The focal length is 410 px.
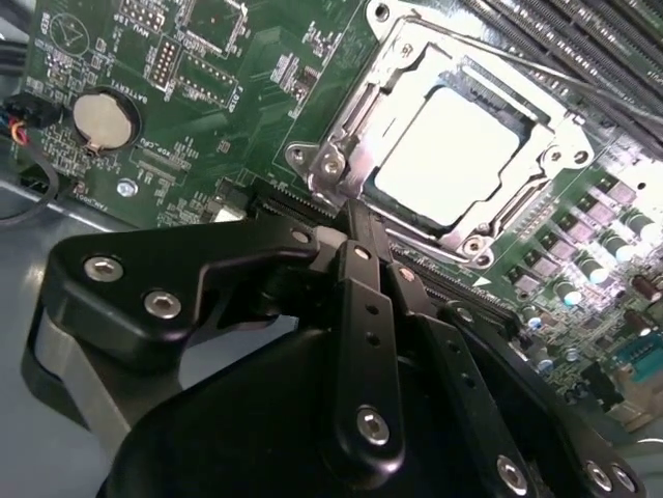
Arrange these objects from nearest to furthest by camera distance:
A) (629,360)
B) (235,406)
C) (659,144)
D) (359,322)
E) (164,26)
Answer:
1. (235,406)
2. (359,322)
3. (164,26)
4. (659,144)
5. (629,360)

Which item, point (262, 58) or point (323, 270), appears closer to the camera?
point (323, 270)

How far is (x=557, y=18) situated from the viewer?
0.433ft

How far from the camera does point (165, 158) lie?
159 mm

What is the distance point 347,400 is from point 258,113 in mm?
116

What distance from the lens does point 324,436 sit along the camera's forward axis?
62 millimetres

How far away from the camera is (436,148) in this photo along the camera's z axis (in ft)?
0.49

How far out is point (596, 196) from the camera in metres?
0.17

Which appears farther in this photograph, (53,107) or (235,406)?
(53,107)

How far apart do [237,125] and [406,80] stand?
0.206ft

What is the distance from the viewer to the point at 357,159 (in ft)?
0.50

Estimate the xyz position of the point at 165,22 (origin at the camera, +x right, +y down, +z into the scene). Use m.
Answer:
(-0.055, -0.074, 0.134)

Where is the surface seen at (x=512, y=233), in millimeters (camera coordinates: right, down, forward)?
(79, -6, 178)

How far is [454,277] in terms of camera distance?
190 mm

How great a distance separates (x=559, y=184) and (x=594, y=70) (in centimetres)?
4.4

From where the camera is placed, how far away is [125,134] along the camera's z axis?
0.483 feet

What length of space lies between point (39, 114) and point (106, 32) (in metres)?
0.04

